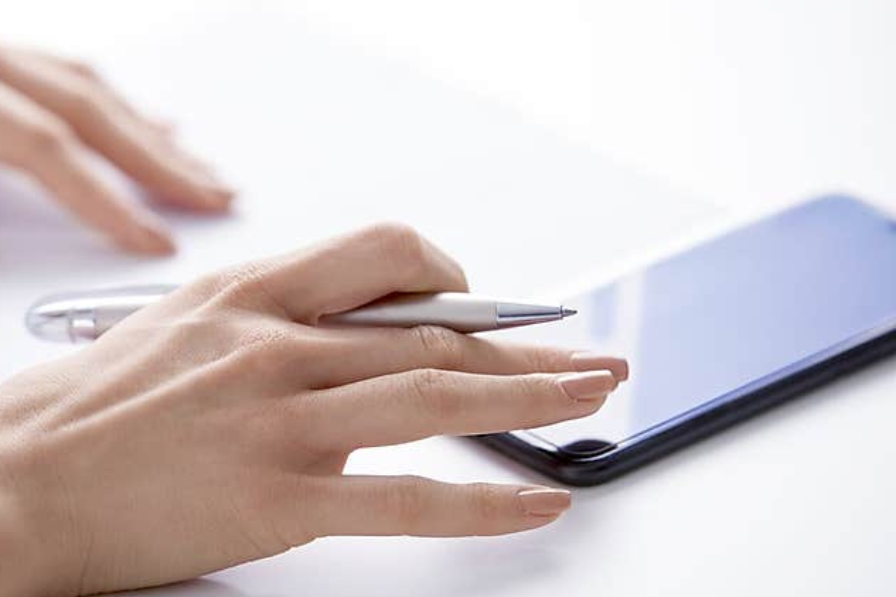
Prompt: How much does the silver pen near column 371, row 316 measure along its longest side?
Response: Roughly 13.7 cm

